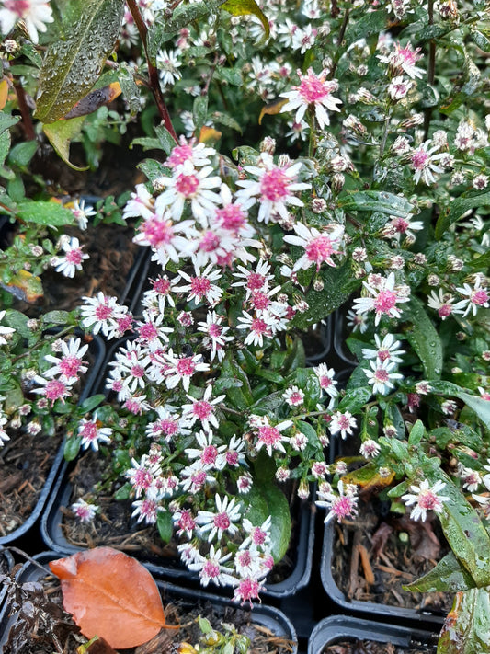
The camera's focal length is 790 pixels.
Work out which of the pink-centered daisy flower at x=271, y=189 and the green leaf at x=424, y=338 is closer to the camera. Answer: The pink-centered daisy flower.
please estimate depth for the black plastic pot at x=175, y=566
[cm] Answer: 32.4cm.
Is the spot at x=60, y=300 out past 90cm from the camera? Answer: Nope.
Between the green leaf at x=424, y=338 and the pink-centered daisy flower at x=271, y=189, how far is it in cm? Answer: 10.9cm.
The spot at x=248, y=331 — depth in cm? Answer: 29.8cm.
Report the depth value at the spot at x=347, y=498. [cm] Answer: 28.9cm.
If you measured straight from the black plastic pot at x=175, y=566 to the spot at x=248, y=331 with a ruler, what would you get in cm? Answer: 10.4cm.
